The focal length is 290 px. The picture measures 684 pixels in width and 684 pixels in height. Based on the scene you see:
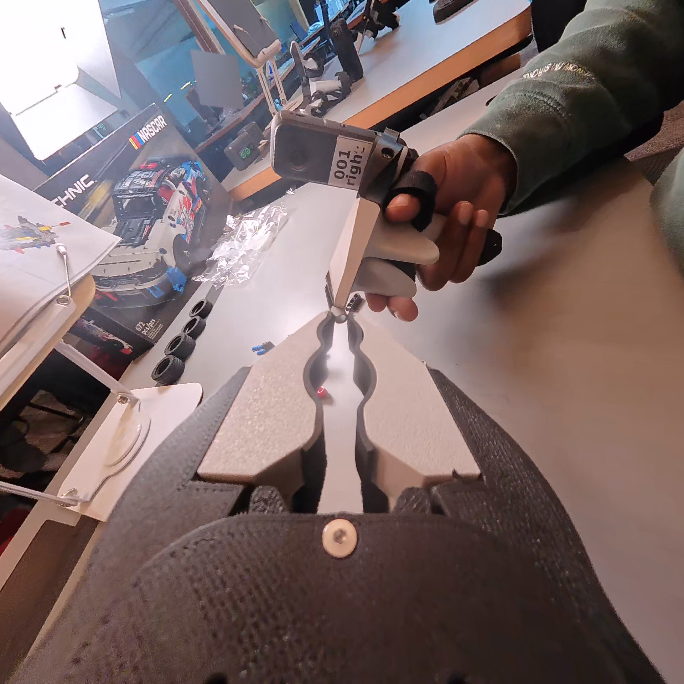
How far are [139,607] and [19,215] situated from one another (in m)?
0.505

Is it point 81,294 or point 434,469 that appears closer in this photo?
point 434,469

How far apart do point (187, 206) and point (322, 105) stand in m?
0.406

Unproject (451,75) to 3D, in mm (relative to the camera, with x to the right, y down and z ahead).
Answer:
(183, -446, 480)

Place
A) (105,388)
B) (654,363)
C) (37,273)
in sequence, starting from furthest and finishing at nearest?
(105,388) > (37,273) > (654,363)

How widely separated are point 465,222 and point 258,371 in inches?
7.05

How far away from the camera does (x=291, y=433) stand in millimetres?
73

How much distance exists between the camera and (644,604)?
12.1cm

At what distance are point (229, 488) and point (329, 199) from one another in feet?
1.860

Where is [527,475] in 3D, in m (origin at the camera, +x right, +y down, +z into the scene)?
(0.042, 0.030, 0.065)

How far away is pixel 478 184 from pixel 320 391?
8.34 inches

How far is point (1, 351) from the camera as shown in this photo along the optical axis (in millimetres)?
268

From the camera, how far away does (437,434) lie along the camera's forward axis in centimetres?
7.4

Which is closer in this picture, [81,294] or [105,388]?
[81,294]

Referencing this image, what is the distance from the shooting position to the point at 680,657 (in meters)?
0.110

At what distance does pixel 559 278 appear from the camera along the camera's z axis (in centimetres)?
22.5

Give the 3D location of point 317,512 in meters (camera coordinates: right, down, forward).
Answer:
(-0.018, 0.126, 0.211)

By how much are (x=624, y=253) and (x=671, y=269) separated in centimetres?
2.9

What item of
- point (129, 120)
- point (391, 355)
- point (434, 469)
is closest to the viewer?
point (434, 469)

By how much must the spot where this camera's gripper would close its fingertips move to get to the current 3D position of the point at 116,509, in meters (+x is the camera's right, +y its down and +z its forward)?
(-0.045, 0.048, -0.095)

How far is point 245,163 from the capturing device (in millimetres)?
784

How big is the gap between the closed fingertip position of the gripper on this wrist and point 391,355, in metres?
0.056

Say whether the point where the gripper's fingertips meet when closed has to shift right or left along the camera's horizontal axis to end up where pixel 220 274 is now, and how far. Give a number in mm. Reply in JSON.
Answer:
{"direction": "left", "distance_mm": 241}

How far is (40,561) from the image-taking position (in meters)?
0.337

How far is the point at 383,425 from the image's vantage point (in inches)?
3.00

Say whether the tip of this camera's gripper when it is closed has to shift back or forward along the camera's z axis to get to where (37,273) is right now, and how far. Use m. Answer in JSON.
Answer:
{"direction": "forward", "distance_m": 0.165}

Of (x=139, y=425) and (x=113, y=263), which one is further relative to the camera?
(x=113, y=263)
